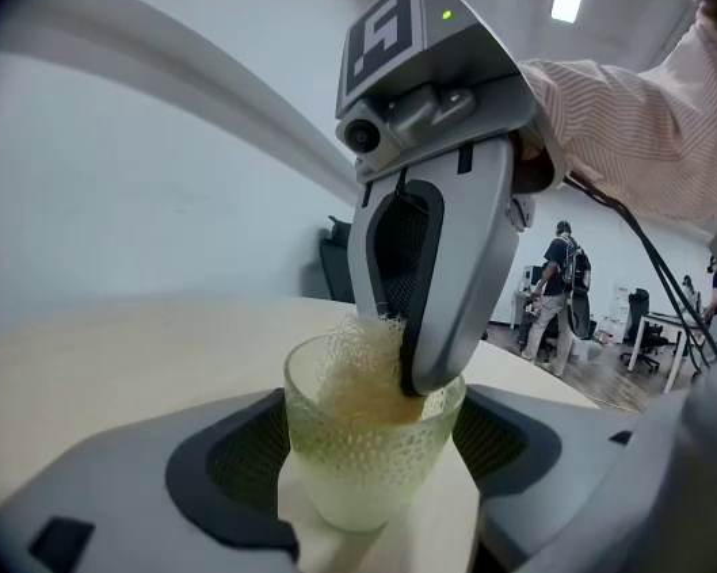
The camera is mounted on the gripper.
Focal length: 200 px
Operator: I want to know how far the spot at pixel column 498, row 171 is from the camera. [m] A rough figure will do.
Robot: 0.06 metres.
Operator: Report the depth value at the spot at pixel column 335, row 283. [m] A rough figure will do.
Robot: 1.00 metres.
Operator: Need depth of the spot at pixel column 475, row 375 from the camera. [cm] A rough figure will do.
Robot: 24 centimetres.
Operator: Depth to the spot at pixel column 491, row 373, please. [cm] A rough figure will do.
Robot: 25 centimetres.
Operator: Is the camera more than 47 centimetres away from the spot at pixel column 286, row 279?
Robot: Yes.
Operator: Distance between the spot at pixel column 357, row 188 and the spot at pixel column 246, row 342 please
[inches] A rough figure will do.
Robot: 53 inches.
